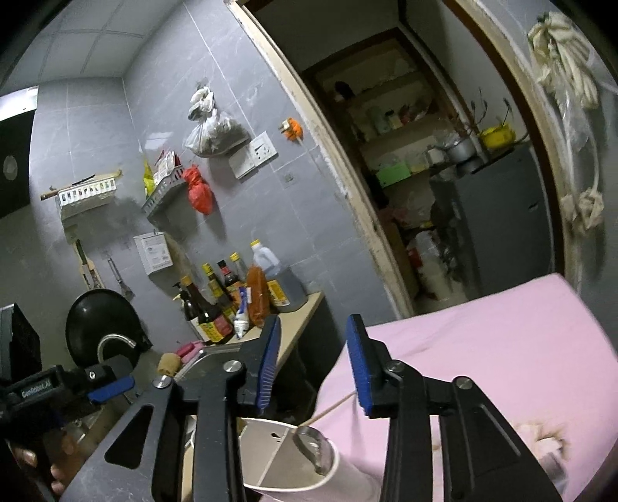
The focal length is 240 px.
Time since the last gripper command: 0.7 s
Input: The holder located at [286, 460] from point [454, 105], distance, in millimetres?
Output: 2020 millimeters.
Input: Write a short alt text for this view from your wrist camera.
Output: Tilted view of a grey-tiled kitchen beyond black gripper jaws
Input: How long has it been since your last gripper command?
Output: 0.7 s
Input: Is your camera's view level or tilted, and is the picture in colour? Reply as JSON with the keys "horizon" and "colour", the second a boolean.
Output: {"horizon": "tilted", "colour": true}
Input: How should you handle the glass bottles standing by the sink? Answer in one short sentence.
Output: Grip each one gently but firmly around its body and keep it upright so it doesn't break or spill.
